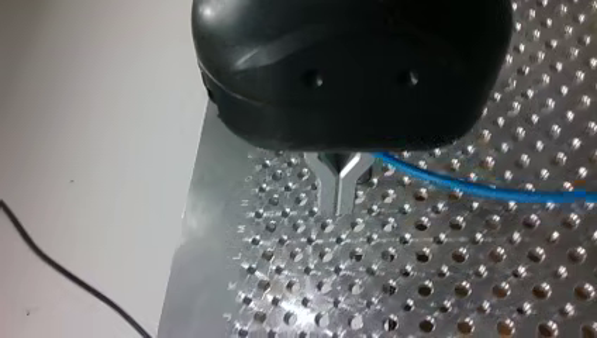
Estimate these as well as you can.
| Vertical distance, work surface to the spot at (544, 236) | 0.0 cm |
